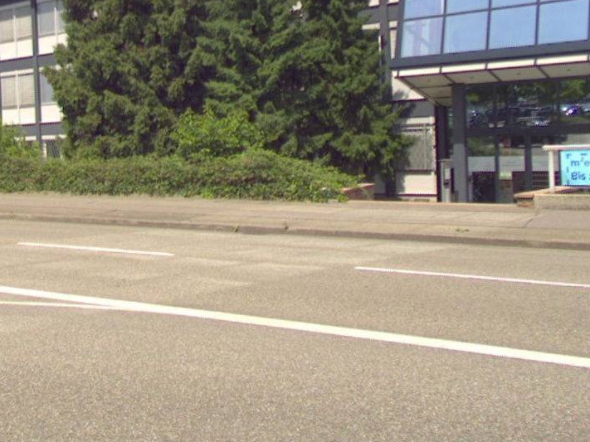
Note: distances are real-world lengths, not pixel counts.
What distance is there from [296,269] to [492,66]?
523 inches

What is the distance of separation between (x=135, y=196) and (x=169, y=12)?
9.10 m

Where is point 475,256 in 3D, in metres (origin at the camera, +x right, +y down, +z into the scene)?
(2.48, 0.46, 12.47)

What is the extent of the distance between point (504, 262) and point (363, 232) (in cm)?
347

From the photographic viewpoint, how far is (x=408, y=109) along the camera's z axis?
1234 inches

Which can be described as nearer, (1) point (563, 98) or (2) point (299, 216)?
(2) point (299, 216)

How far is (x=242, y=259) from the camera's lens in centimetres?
1196

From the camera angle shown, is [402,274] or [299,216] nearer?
[402,274]

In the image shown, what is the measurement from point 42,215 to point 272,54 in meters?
9.01

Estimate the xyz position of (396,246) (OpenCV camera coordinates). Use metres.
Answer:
(1.57, 0.38, 13.95)

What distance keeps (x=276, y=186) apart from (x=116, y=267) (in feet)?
28.6

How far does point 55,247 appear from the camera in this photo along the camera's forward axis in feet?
44.3

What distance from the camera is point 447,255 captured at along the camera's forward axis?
41.4 feet

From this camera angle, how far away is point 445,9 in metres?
26.3

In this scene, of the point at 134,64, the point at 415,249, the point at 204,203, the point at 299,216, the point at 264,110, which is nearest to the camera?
the point at 415,249

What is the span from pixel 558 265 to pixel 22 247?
320 inches

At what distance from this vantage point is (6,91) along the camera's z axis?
42841 mm

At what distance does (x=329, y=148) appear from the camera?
27046 mm

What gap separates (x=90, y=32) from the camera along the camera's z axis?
27635 millimetres

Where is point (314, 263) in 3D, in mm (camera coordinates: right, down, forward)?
(213, 546, 11425)

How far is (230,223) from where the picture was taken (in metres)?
16.6

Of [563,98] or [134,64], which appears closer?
[563,98]

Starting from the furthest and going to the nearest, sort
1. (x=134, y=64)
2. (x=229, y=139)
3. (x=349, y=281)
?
1. (x=134, y=64)
2. (x=229, y=139)
3. (x=349, y=281)
